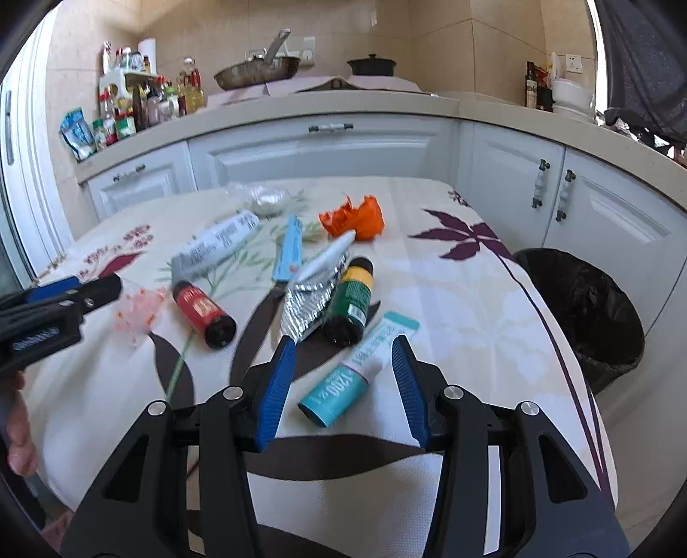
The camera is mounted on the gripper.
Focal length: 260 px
<question>How much farther from the viewer is the spot at pixel (218,219) than the spot at pixel (497,292) in centimetres?</question>
<answer>14 centimeters farther.</answer>
<question>From the camera's viewpoint, is the spot at pixel (539,345) closer in than the spot at pixel (368,167)?</question>
<answer>yes</answer>
<question>Less than 80 centimeters between the lens and the spot at pixel (156,204)?</question>
<answer>yes</answer>
<question>how far away is the spot at pixel (451,126) from the camera in this shot
I need it in centimetres.</question>
<answer>That's 68 centimeters.</answer>
<question>From this vantage point, how far off is the spot at pixel (403,350) in centimetres?</question>
<answer>10 centimeters from the camera.</answer>
<question>Could you tell me how far apart the spot at pixel (368,167) and the spot at pixel (156,204) really are in centimetres?</question>
<answer>Somewhere around 57 centimeters.</answer>
<question>Give an estimate of the distance between the spot at pixel (497,292) and the spot at pixel (218,219). I need it in centimetres.</question>
<answer>approx 34 centimeters</answer>
